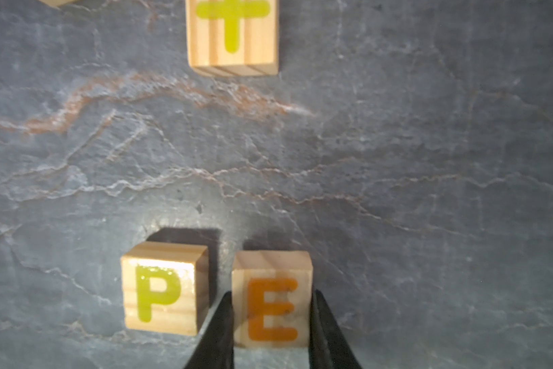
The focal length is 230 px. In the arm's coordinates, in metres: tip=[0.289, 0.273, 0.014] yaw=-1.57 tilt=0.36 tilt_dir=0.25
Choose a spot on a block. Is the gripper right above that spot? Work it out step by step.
Block: pixel (270, 275)
Going straight down, the gripper lands at: (268, 307)
Offset right in the image ≈ 0.001 m
Offset up in the image ≈ 0.019 m
Image right, in the arm's axes = (cos(yaw), sin(yaw)) = (cos(-1.57), sin(-1.57)) = (0.001, -1.000)
Image up, in the arm's axes = (-sin(yaw), cos(yaw)) = (1.000, 0.001)
Move = offset right × image right + offset up × image up = 0.001 × (0.001, -1.000) + 0.019 × (1.000, 0.001) = (0.019, -0.001) m
New position = tip + move = (0.289, 0.273) + (0.019, -0.001) = (0.308, 0.272) m
Distance to move = √(0.019² + (-0.001)²) = 0.019 m
Lined up (within 0.02 m)? 0.019 < 0.02, so yes
